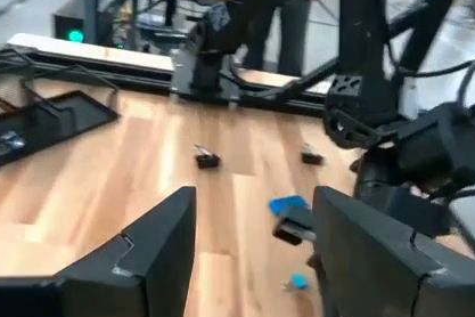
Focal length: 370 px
Distance of the black binder clip at (x=206, y=159) from the gripper fingertips? Report lengths in centimetres.
Answer:
About 41.8cm.
